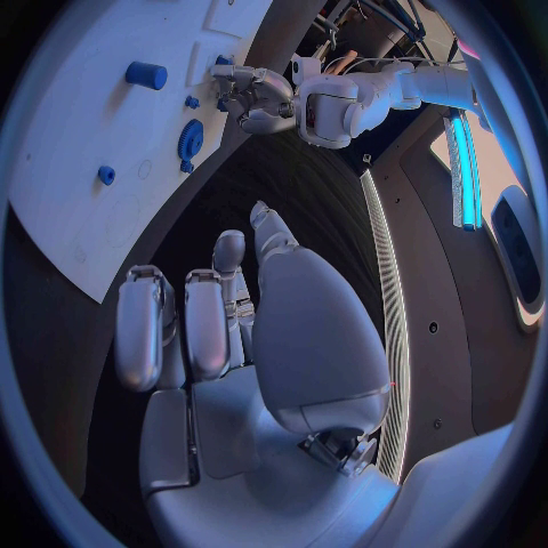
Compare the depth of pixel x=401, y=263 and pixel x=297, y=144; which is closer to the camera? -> The closer one is pixel x=401, y=263.
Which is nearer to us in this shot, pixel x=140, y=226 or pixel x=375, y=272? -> Going with pixel x=140, y=226.
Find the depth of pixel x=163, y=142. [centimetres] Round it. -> Estimated at 15 cm.
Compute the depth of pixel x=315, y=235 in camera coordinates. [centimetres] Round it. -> Somewhere near 101 cm.
